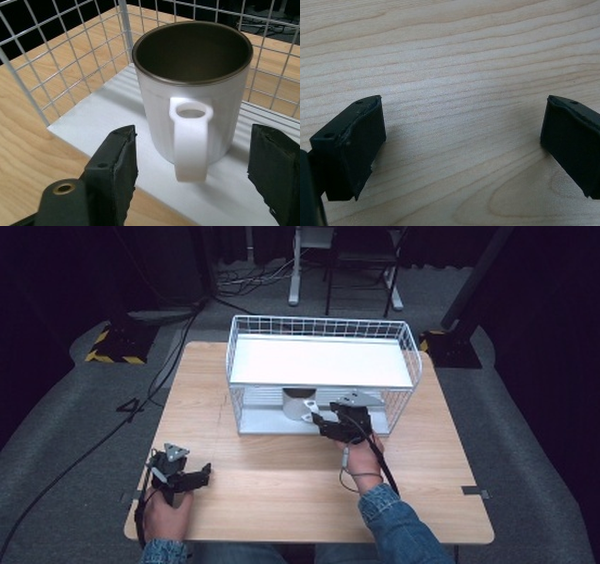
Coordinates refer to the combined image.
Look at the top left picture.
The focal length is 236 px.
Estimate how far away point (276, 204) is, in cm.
8.1
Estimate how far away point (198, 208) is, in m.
0.195
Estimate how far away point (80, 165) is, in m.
0.249
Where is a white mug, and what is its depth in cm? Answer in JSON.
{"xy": [191, 98], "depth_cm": 14.9}
